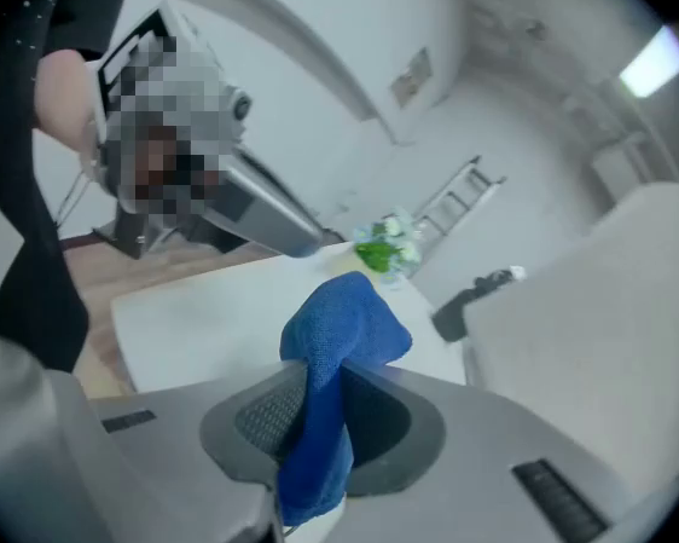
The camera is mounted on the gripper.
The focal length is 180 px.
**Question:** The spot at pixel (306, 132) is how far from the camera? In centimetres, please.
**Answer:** The spot at pixel (306, 132) has a depth from the camera of 126.2 centimetres.

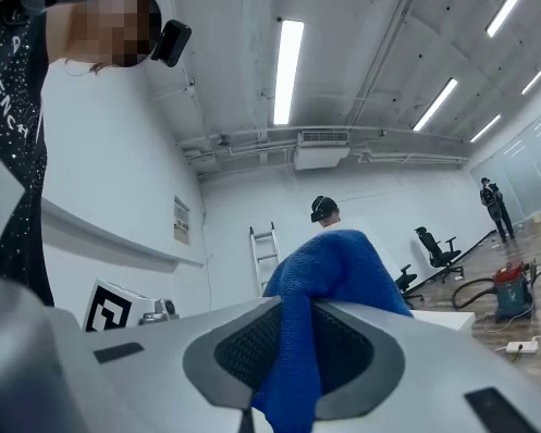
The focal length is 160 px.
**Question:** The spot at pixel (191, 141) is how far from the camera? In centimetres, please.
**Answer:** The spot at pixel (191, 141) has a depth from the camera of 228.1 centimetres.

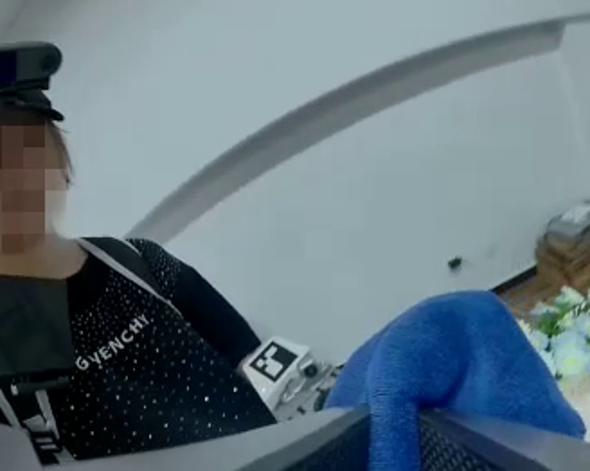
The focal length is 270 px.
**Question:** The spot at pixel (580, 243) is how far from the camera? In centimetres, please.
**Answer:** The spot at pixel (580, 243) has a depth from the camera of 94.0 centimetres.

